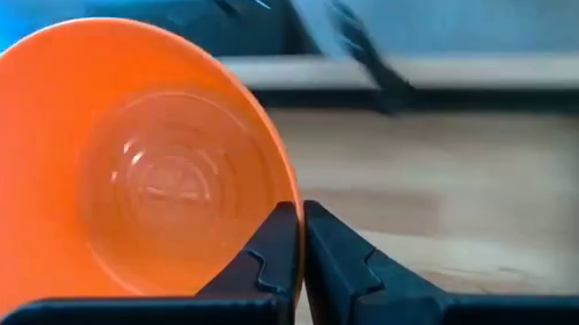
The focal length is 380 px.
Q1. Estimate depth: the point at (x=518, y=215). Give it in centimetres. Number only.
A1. 28.1

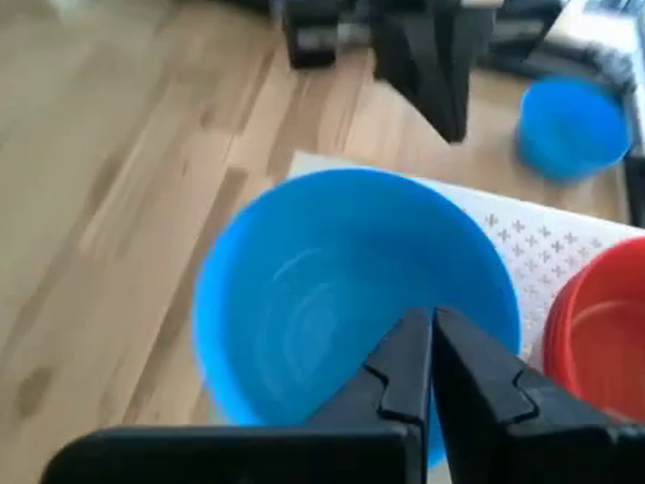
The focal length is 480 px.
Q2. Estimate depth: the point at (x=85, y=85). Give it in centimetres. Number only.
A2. 48.9

